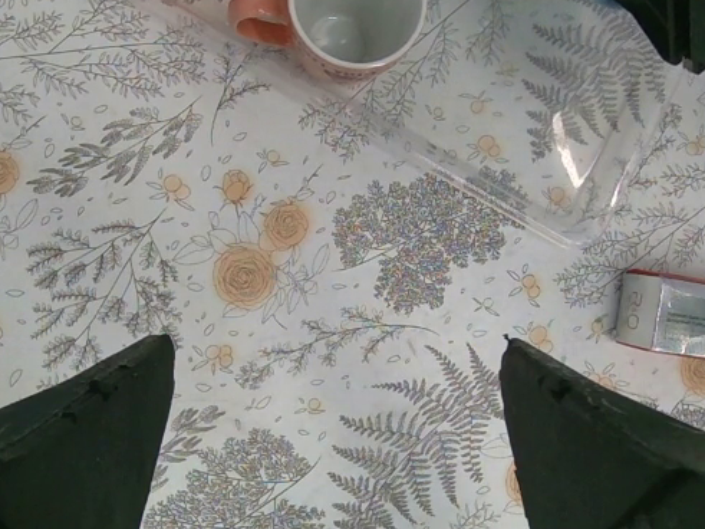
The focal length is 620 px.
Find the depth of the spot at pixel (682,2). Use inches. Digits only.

11.9

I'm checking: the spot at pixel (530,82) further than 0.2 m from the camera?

yep

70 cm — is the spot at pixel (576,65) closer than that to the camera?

yep

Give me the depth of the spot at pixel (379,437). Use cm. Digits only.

40.4

